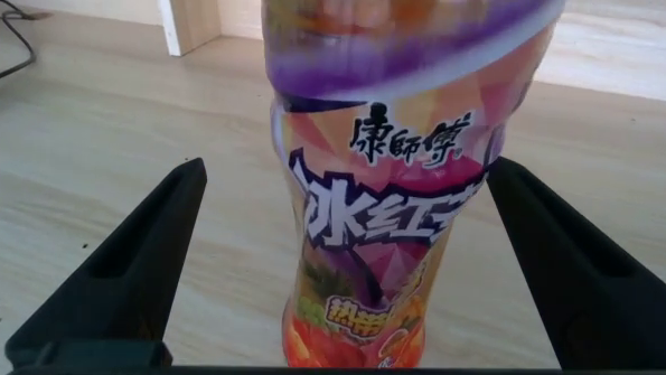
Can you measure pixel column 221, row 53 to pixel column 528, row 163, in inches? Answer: ~15.5 in
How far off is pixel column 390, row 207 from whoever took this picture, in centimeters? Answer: ~7.8 cm
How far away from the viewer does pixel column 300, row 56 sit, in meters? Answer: ~0.064 m
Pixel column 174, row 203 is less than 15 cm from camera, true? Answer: yes
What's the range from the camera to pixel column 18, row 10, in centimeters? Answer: ~61.3 cm
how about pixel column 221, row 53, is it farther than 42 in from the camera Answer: no
